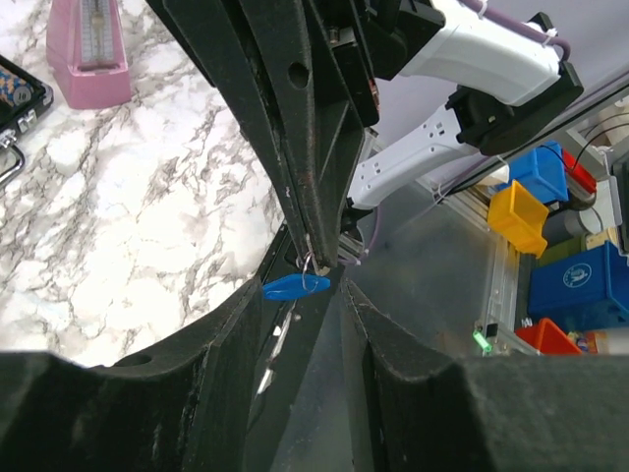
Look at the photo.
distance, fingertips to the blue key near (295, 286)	3.5 centimeters.
